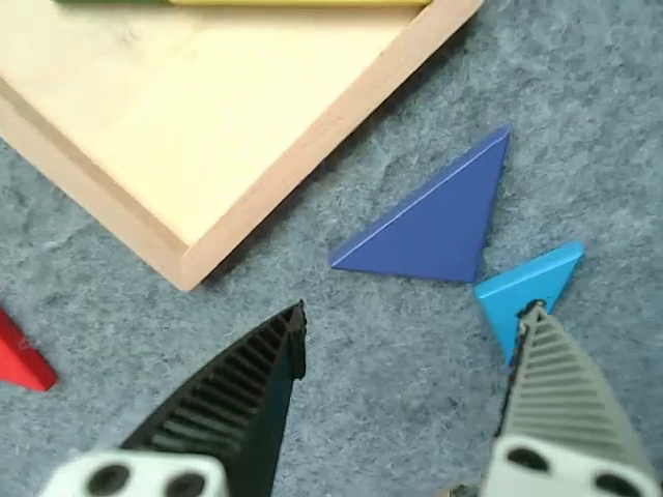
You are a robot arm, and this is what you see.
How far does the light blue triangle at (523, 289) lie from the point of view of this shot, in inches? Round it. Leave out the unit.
6
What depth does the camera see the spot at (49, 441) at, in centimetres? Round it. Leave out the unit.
19
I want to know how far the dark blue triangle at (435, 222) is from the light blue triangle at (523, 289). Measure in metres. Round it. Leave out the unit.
0.04
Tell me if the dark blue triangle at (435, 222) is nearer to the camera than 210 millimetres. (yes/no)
Yes
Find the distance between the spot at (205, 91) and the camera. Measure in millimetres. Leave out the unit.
135
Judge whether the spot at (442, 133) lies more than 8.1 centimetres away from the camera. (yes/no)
Yes
